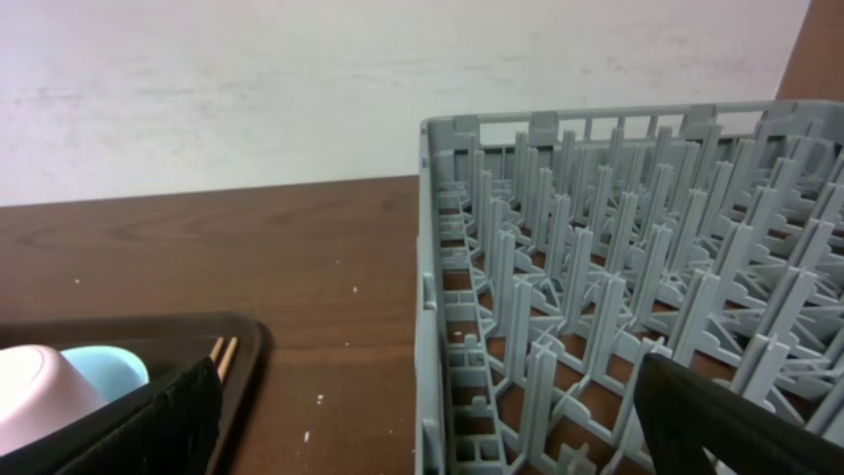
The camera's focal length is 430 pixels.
Query: Estimate how far from the lens the grey rack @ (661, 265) is. Round it.
Result: About 0.30 m.
Query: Looking at the image, is the grey rack situated on the gripper's left or right?
Result: Right.
Query: Given the gripper's current pointing direction, how far ahead of the fingertips is the light-blue cup? Round it.
Result: About 0.14 m.
Query: Is the light-blue cup on the gripper's right or left side?
Result: Left.
